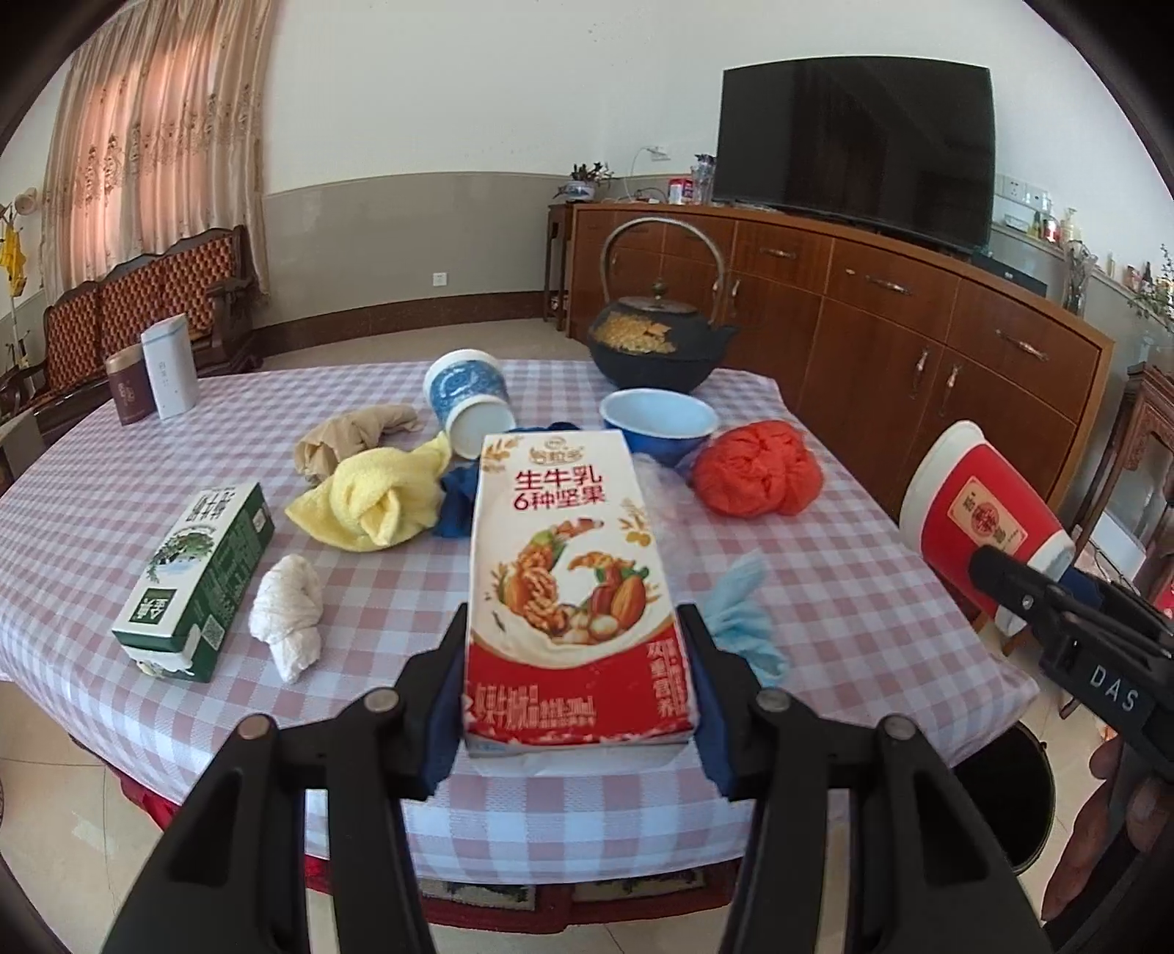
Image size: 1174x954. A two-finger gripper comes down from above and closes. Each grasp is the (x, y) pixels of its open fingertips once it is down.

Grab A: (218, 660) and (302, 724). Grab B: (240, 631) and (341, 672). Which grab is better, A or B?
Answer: B

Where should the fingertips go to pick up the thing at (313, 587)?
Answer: [[244, 636], [343, 639]]

